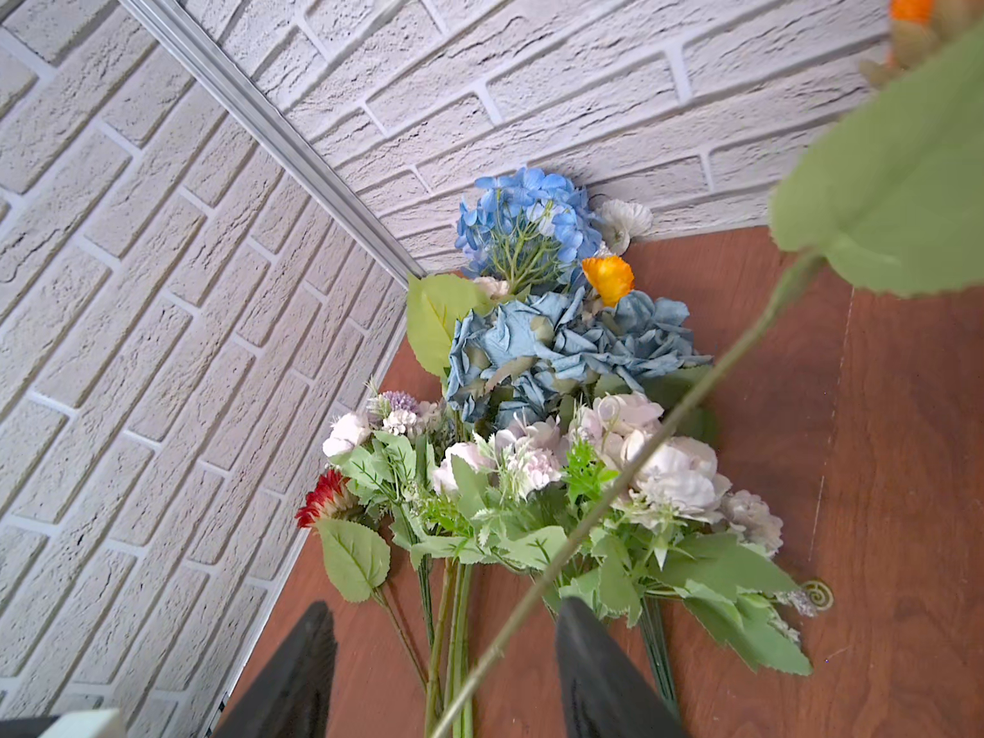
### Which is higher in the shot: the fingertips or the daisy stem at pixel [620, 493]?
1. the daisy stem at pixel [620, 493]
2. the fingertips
1. the daisy stem at pixel [620, 493]

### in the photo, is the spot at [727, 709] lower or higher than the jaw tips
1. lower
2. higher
1. lower

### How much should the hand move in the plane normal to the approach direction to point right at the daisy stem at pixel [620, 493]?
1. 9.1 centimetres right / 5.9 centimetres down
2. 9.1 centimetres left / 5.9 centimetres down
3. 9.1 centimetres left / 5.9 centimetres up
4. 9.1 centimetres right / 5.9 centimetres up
1. 9.1 centimetres right / 5.9 centimetres down

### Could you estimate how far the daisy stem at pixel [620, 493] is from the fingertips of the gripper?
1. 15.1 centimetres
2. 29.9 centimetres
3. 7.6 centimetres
1. 15.1 centimetres

